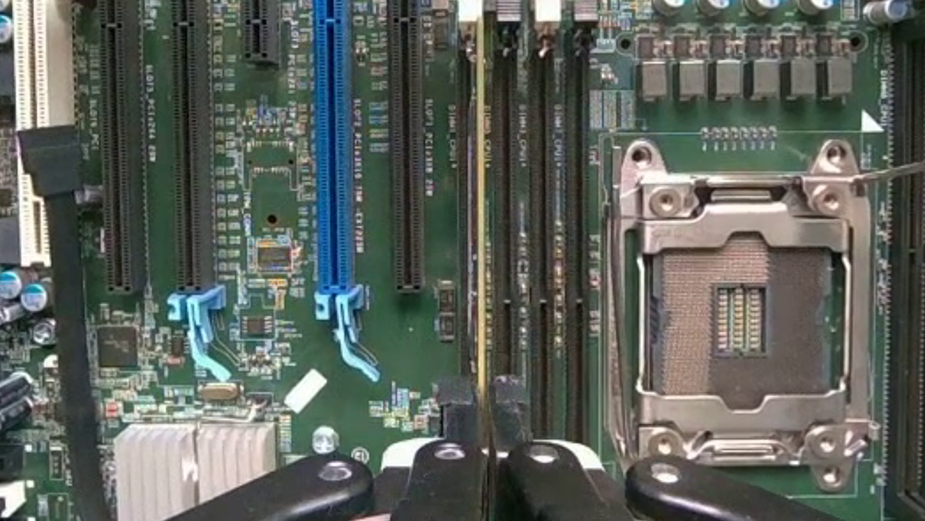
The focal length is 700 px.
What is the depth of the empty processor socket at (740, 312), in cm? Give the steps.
Actual span ≈ 8.4 cm
Endpoints: (740, 173), (740, 465)
Span in pixels = 465 − 173 = 292 px
Distance = focal length × actual span / span in pixels = 700 × 8.4 / 292 = 20.1 cm
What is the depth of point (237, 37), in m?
0.201
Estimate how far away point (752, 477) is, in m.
0.202
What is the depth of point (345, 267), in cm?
19.5
